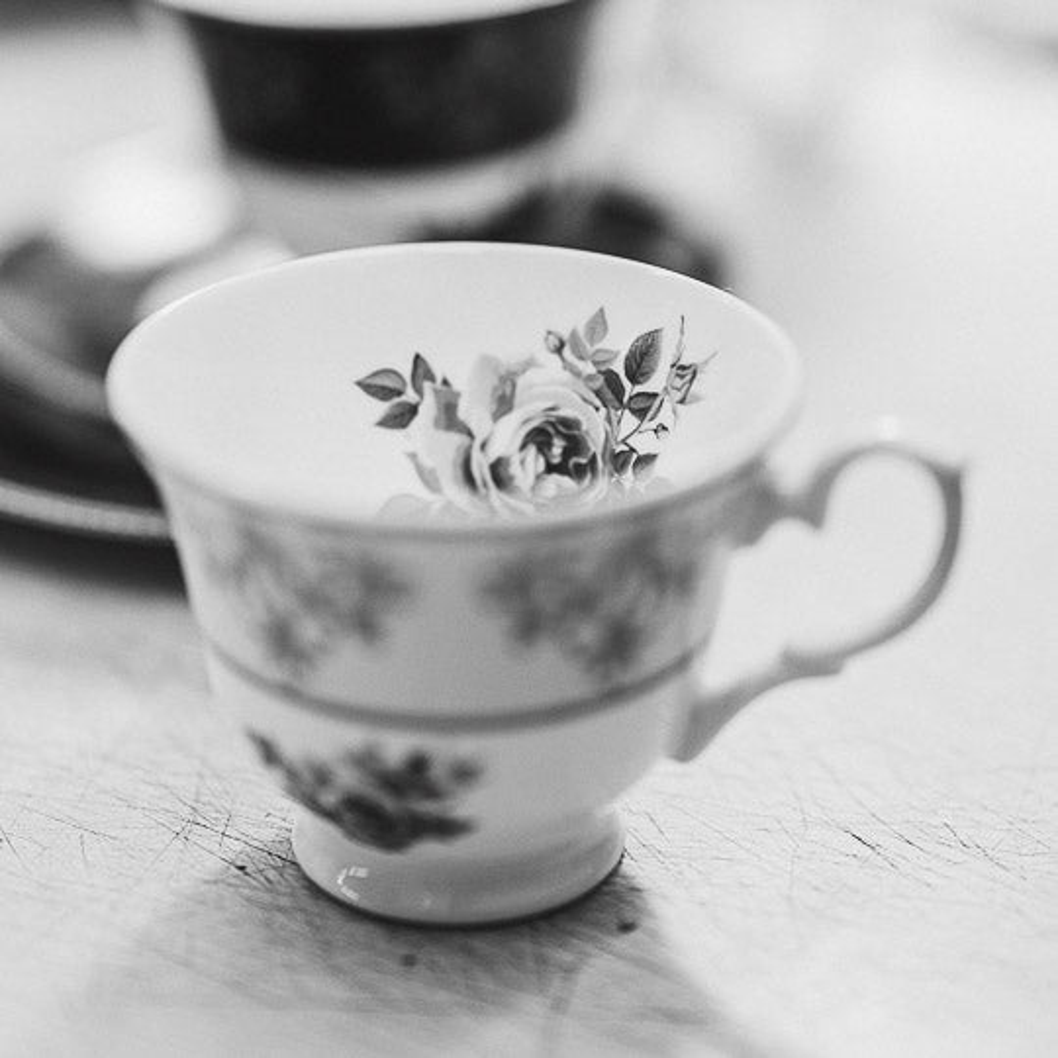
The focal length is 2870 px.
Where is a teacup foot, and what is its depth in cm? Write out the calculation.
Pixel: (459, 874)
Edges: (310, 878), (612, 870)
Apparent size = sqrt((612 - 310)^2 + (878 - 870)^2) = 302 px
Real size ≈ 4.1 cm
Distance from the camera = focal length * real size / apparent size = 2870 * 4.1 / 302 = 39.0 cm
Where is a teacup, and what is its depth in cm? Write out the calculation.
Pixel: (473, 543)
Edges: (243, 279), (655, 761)
Apparent size = sqrt((655 - 243)^2 + (761 - 279)^2) = 634 px
Real size ≈ 8.3 cm
Distance from the camera = focal length * real size / apparent size = 2870 * 8.3 / 634 = 37.6 cm
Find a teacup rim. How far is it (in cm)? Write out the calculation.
Pixel: (453, 529)
Edges: (112, 412), (800, 406)
Apparent size = sqrt((800 - 112)^2 + (412 - 406)^2) = 688 px
Real size ≈ 8.6 cm
Distance from the camera = focal length * real size / apparent size = 2870 * 8.6 / 688 = 35.9 cm
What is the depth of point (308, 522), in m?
0.351
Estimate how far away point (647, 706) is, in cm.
37.6
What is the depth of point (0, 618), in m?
0.470
